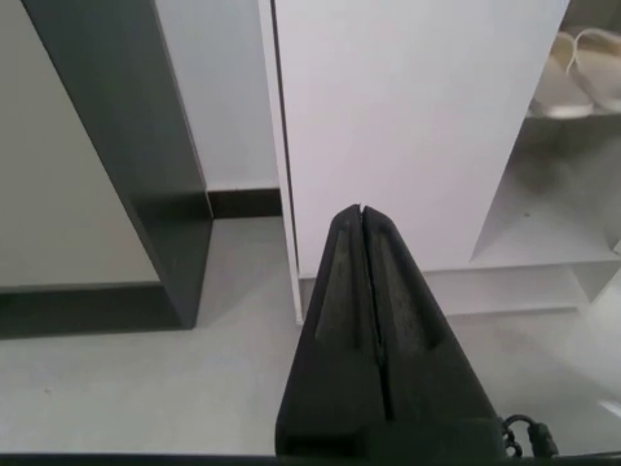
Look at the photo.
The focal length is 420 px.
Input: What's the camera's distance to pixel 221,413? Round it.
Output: Approximately 60 cm.
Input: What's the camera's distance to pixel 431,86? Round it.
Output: Approximately 39 cm.
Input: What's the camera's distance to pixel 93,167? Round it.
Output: Approximately 45 cm.
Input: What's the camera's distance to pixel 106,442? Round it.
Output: Approximately 59 cm.
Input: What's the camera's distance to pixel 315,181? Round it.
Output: Approximately 48 cm.
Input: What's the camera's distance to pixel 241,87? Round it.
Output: Approximately 68 cm.
